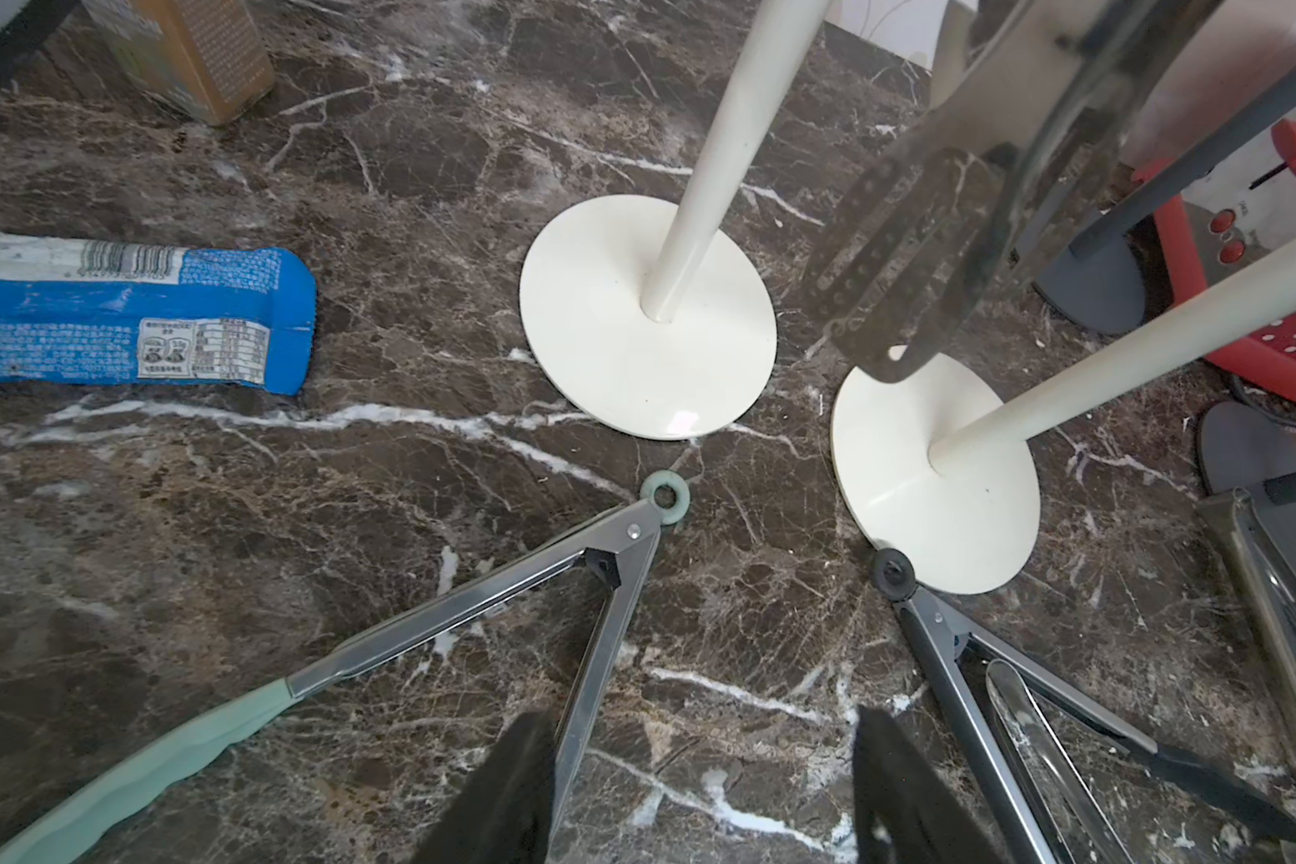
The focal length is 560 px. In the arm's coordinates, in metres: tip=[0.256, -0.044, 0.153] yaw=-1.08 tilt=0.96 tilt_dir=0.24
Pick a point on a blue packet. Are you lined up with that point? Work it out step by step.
Blue packet: at (166, 297)
Going straight down, the gripper lands at: (587, 727)
Error right in the image ~ -0.172 m
Error up in the image ~ 0.139 m
Image right, in the arm's axes = (cos(yaw), sin(yaw)) = (cos(-1.08), sin(-1.08)) = (0.471, -0.882)
Image up, in the arm's axes = (-sin(yaw), cos(yaw)) = (0.882, 0.471)
Move = error right * image right + error up * image up = -0.172 * (0.471, -0.882) + 0.139 * (0.882, 0.471) = (0.042, 0.217) m
New position = tip + move = (0.256, -0.044) + (0.042, 0.217) = (0.298, 0.173) m
Distance to move = sqrt(0.042**2 + 0.217**2) = 0.221 m
Lined up (within 0.02 m)? 0.221 >= 0.02, so no
